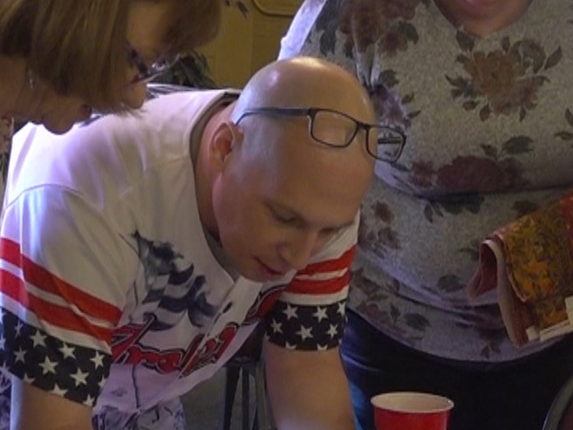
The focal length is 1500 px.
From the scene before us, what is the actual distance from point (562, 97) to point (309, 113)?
2.71ft

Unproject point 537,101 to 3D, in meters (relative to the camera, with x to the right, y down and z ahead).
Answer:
(0.40, -0.18, 2.36)

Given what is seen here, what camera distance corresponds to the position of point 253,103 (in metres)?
1.73

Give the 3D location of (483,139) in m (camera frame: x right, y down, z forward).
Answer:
(0.31, -0.12, 2.34)

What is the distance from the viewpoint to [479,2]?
2.31 meters

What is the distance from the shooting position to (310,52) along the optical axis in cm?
241

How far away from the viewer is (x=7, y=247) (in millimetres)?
1725

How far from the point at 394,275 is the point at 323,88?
0.81 meters

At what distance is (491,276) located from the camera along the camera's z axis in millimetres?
2295

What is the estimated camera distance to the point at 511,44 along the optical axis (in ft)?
7.77

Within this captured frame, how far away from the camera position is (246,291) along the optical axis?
6.11 ft

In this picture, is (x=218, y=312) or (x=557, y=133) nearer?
(x=218, y=312)

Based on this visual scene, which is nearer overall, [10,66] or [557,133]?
[10,66]

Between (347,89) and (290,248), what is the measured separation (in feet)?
0.63

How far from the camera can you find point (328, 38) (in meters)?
2.40

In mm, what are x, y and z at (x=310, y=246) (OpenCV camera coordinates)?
(27, 35, 1694)

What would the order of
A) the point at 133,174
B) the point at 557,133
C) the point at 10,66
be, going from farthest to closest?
1. the point at 557,133
2. the point at 133,174
3. the point at 10,66

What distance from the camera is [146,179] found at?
5.78 feet

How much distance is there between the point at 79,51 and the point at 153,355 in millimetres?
533

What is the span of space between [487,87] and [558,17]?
0.17 meters

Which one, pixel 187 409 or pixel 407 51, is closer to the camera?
pixel 407 51

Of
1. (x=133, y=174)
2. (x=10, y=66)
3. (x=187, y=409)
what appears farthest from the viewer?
(x=187, y=409)

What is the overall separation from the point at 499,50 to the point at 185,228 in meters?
0.80
